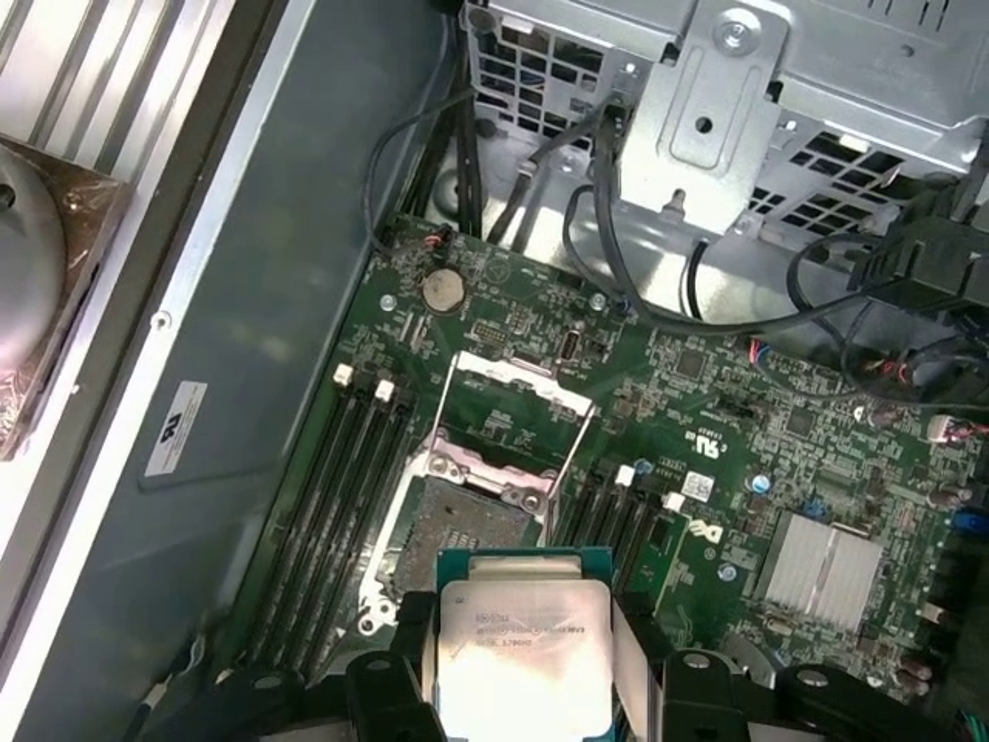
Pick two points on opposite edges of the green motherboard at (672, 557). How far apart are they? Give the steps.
True size: about 30.3 cm
Endpoints: (302, 434), (916, 639)
Size in the image = sqrt((916 - 302)^2 + (639 - 434)^2) = 647 px
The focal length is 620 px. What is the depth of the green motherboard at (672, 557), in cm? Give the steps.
Distance from the camera = focal length * true size / size in the image = 620 * 30.3 / 647 = 29.0 cm
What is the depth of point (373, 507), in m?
0.289
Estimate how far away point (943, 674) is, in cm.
27.3
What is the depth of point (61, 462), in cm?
14.4
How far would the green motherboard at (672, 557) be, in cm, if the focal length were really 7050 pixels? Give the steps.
Distance from the camera = focal length * true size / size in the image = 7050 * 30.3 / 647 = 330.2 cm
